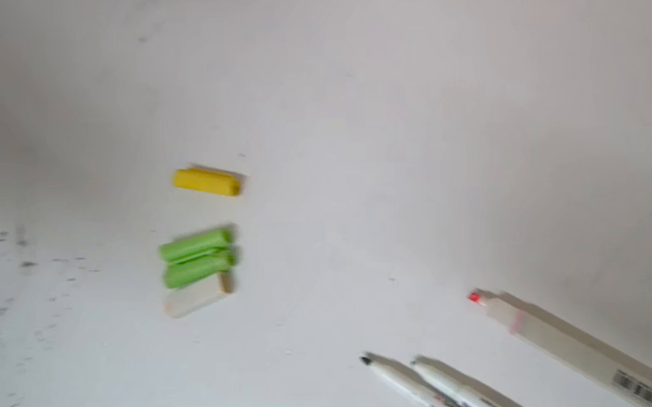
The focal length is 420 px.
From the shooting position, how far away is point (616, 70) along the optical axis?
0.752 ft

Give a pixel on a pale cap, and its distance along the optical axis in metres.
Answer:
(195, 301), 0.275 metres

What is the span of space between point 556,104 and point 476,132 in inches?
1.97

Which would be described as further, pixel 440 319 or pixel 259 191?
pixel 259 191

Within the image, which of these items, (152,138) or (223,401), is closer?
(223,401)

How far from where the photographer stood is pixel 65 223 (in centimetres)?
33.4

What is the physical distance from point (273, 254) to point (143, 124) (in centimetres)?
14.0

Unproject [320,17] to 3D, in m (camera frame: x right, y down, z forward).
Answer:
(0.000, -0.121, 0.315)

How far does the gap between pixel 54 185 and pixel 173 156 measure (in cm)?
9.1

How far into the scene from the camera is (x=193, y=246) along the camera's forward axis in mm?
283

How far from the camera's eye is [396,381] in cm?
21.5

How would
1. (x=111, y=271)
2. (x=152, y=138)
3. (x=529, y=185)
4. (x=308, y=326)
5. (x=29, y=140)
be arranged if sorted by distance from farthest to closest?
1. (x=29, y=140)
2. (x=152, y=138)
3. (x=111, y=271)
4. (x=308, y=326)
5. (x=529, y=185)

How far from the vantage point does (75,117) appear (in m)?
0.362

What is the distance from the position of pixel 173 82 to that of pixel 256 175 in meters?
0.100

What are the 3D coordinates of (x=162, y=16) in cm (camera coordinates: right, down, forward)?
(-11.6, -12.9, 36.5)

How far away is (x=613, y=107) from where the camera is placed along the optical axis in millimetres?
223

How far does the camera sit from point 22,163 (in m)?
0.364

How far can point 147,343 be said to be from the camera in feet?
0.930
